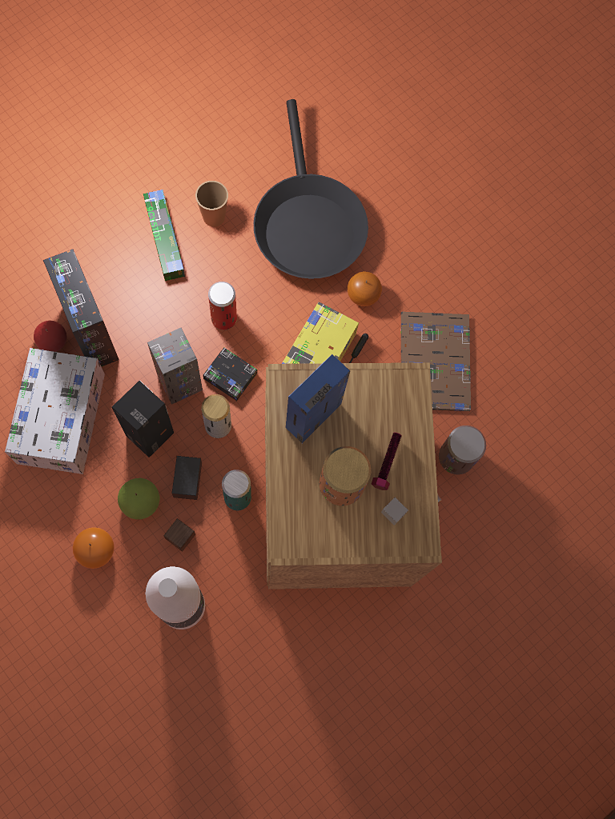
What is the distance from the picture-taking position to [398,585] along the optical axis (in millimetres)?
1921

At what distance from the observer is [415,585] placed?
6.405ft

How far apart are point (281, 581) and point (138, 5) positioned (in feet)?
4.438

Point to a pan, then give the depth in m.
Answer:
(309, 219), 2.155 m

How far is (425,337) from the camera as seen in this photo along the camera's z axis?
2084mm

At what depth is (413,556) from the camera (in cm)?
162.4

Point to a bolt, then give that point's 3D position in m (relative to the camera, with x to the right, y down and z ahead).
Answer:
(387, 464), at (0.129, 0.089, 1.644)

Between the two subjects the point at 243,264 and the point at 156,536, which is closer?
the point at 156,536

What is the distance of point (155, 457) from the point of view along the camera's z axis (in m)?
1.999

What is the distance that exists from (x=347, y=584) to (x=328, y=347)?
468mm

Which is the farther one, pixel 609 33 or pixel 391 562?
pixel 609 33

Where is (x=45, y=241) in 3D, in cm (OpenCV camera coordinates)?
(-54.9, -35.3, 211.8)

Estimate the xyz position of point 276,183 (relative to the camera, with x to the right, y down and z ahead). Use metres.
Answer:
(-0.066, -0.487, 2.180)

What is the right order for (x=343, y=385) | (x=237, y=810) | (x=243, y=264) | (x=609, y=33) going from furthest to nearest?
(x=609, y=33), (x=243, y=264), (x=237, y=810), (x=343, y=385)

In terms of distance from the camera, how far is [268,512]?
5.359 feet

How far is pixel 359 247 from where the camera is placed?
82.97 inches

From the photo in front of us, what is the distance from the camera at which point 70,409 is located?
1916 mm

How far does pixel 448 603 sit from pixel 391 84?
3.769ft

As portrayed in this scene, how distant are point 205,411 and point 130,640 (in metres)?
0.452
